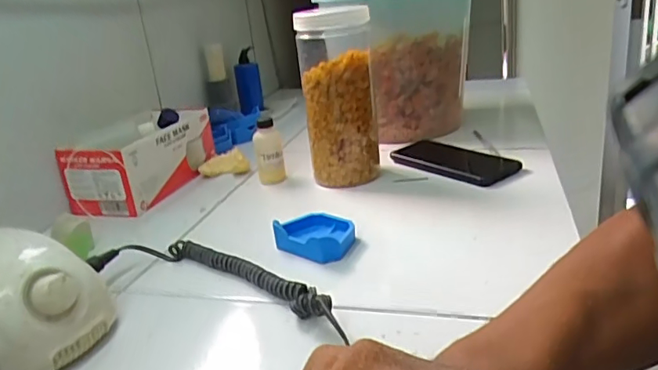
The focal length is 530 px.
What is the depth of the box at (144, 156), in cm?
72.8
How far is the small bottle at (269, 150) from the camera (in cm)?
69.4
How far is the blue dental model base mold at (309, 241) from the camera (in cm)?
52.0
